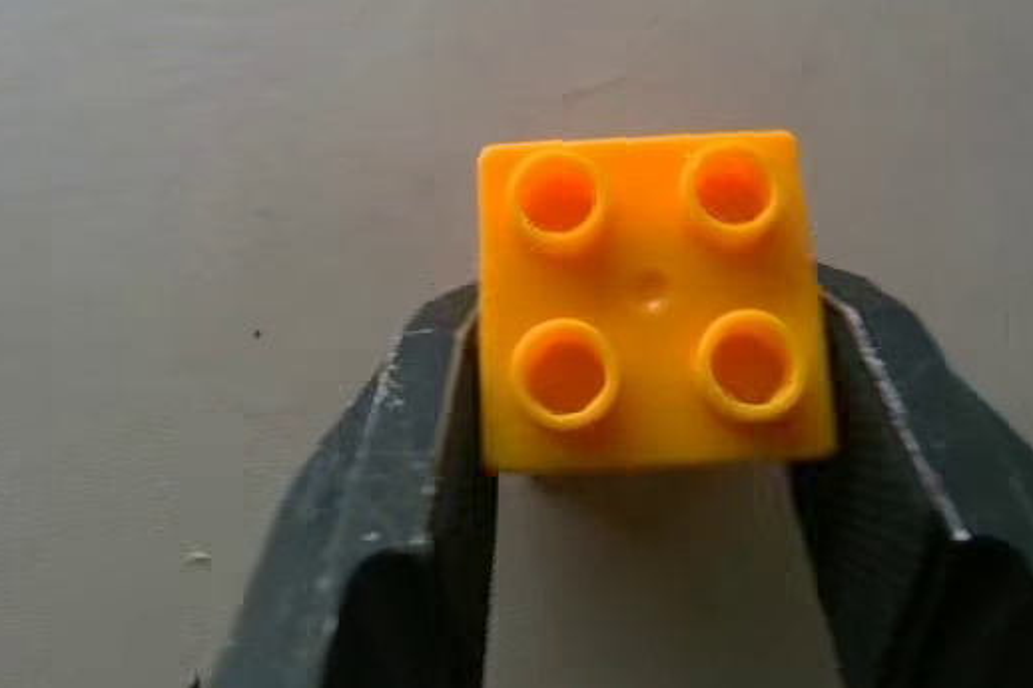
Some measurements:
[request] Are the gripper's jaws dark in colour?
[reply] Yes, they're dark grey.
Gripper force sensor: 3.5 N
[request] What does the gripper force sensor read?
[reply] The gripper force sensor reads 3.5 N.
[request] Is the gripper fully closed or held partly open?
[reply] The gripper is held partly open.
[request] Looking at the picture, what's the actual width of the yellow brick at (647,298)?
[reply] 3.4 cm.
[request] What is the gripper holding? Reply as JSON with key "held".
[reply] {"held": "yellow-orange toy brick"}
